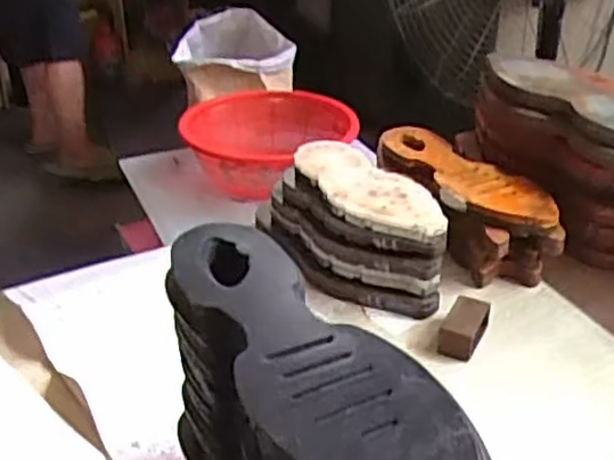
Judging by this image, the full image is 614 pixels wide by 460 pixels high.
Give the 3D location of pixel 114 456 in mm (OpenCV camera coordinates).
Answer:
(-168, 198, 685)

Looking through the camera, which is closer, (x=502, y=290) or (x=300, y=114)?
(x=502, y=290)

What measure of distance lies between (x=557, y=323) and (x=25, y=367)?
1.850ft

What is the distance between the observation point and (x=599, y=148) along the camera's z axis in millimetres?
820

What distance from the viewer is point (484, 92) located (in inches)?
39.32

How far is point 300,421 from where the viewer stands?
0.396m

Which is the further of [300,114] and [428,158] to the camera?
[300,114]

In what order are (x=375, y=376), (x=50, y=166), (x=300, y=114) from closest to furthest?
(x=375, y=376), (x=300, y=114), (x=50, y=166)

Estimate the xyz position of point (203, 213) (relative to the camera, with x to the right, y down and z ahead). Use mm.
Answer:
(-228, -37, 1709)

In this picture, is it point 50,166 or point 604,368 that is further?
point 50,166

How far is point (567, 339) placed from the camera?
2.631 feet

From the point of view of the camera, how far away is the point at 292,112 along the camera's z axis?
1.875 meters

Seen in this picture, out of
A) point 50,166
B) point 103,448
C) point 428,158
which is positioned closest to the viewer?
point 103,448

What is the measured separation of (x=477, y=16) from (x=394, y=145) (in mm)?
574

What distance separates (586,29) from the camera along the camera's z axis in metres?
1.883

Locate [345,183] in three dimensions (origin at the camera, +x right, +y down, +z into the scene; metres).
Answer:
(0.044, -0.053, 0.874)

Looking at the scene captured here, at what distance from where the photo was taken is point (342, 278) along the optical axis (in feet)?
2.865

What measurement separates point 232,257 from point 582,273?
1.691 ft

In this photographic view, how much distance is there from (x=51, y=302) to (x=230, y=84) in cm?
136.9

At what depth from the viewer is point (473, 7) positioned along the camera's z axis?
143.9cm

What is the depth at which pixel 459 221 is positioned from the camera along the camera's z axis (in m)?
0.862

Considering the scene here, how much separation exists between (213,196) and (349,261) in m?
0.959

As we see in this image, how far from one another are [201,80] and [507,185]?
1353 mm
